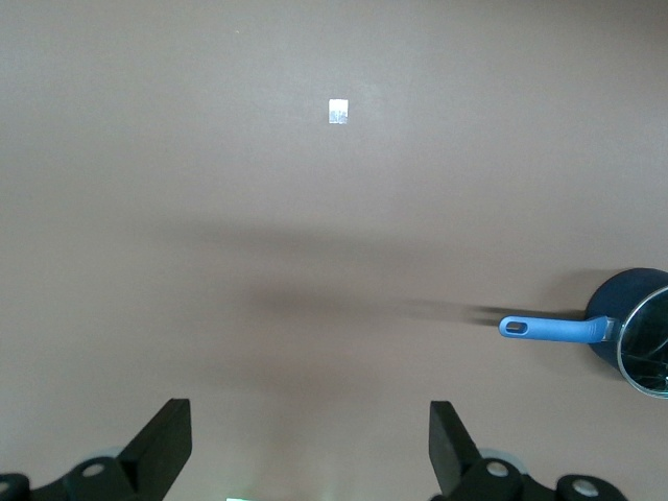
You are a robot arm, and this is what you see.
Operator: Roughly how far is point (124, 183) from point (306, 164) in the actual scene, in millimetres? Leave out the unit.
Robot: 249
Operator: camera to point (117, 50) distance pls
(Unit: millimetres) Leave out the unit.
Robot: 509
Operator: please estimate depth for point (542, 272)
(Unit: millimetres) Leave out the unit.
Robot: 599
Operator: camera to point (306, 164) distance pls
(Unit: millimetres) Leave out the unit.
Robot: 548
Operator: I want to know how far point (160, 306) is from point (117, 50). (Unit: millimetres) Leave out the unit.
Robot: 346
Operator: What distance separates point (160, 306) from the camera, in millimetres? Leave out the unit.
Robot: 593
Operator: Not the pixel distance, the real one: how far is point (429, 257) from point (521, 197), in millimetres? Leave out the unit.
Robot: 153
Operator: Less than 700 millimetres between the lens and point (521, 197)?
Robot: Yep
